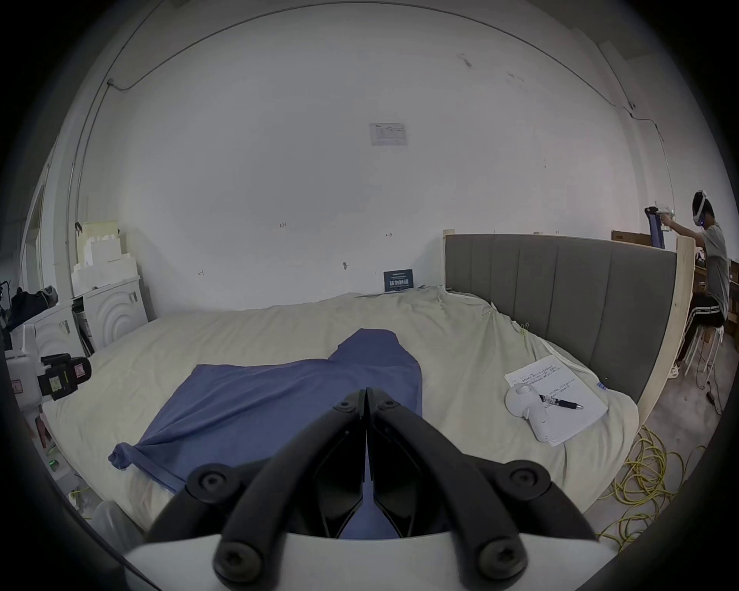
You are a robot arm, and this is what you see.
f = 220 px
* **d(the surface at <367, 342>, the surface at <524, 272>):** 20.3 in
* **distance camera to the surface at <430, 363>:** 20.1 in
* **the surface at <278, 356> distance from viewpoint:** 24.0 in
* **the surface at <524, 272>/the surface at <218, 219> closer to camera:** the surface at <524, 272>
* **depth of the surface at <361, 264>:** 50.1 in
* **depth offset the surface at <388, 213> relative to the surface at <367, 342>:** 24.6 in
* **est. distance the surface at <388, 213> to the surface at <430, 363>:** 37.7 in
